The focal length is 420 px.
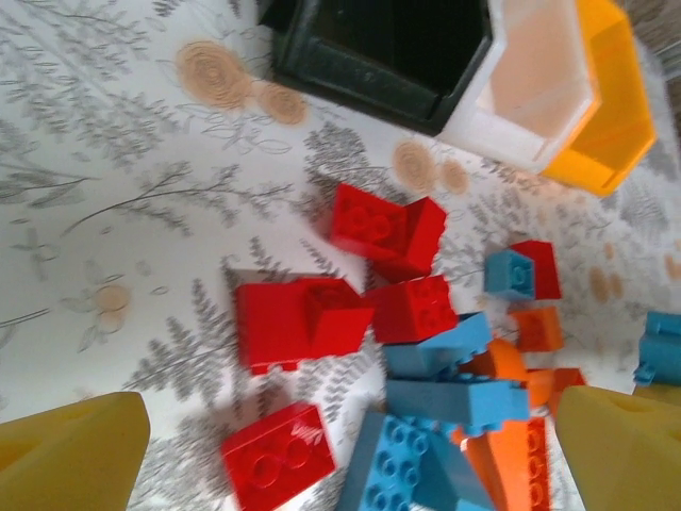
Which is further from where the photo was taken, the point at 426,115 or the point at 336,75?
the point at 426,115

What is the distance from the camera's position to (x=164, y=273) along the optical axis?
0.618 ft

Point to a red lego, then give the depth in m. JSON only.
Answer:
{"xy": [279, 458], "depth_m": 0.180}

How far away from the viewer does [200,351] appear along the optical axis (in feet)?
0.624

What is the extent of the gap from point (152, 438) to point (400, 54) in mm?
284

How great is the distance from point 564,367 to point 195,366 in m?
0.311

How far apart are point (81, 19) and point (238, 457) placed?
0.688 feet

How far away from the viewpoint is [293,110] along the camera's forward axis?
249 mm

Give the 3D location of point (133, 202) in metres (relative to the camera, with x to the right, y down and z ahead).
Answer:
(-0.096, -0.024, 0.187)

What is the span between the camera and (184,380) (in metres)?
0.184

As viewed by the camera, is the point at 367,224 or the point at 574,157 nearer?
the point at 367,224

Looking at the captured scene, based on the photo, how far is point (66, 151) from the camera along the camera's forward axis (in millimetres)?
176

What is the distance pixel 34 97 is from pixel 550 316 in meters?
0.330

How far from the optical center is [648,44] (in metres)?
0.709

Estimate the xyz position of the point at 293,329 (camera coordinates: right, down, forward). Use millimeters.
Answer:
(-25, 35, 201)

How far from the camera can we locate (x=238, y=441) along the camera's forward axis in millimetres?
174

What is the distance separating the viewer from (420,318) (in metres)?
0.220

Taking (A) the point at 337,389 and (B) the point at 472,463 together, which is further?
(B) the point at 472,463
